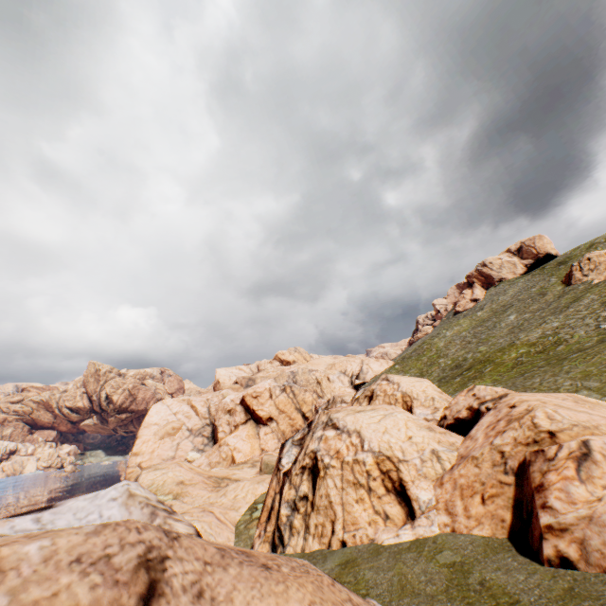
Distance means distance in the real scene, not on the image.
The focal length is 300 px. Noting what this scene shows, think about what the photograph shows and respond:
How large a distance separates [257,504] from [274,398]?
1880 inches

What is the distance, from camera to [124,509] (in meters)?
8.75

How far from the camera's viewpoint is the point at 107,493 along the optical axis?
29.6ft

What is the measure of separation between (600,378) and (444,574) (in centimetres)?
2073

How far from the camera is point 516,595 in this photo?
731 cm

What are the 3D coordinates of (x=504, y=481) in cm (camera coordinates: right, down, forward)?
(714, 633, 1075)

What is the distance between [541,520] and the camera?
27.5 ft

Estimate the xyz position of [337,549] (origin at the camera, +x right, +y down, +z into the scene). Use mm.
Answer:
(1543, 11015, 13531)

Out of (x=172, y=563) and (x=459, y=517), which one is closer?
(x=172, y=563)

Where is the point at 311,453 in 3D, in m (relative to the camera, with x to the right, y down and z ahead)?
(0.48, 8.88, 17.94)

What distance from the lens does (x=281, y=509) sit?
16.9 m

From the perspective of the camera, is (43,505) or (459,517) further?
(43,505)

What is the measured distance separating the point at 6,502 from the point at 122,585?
343ft

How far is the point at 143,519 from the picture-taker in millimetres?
8758

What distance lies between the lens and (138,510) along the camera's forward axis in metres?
8.92

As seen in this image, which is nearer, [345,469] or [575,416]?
[575,416]

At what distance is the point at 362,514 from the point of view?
1405 cm

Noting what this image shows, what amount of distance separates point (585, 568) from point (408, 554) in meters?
5.33

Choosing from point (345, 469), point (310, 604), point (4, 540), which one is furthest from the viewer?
point (345, 469)

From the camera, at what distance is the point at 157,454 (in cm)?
6844

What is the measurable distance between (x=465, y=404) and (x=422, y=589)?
13.6 metres

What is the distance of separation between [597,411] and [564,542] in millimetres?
9601

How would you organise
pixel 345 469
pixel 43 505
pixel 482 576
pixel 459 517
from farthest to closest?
pixel 43 505 → pixel 345 469 → pixel 459 517 → pixel 482 576
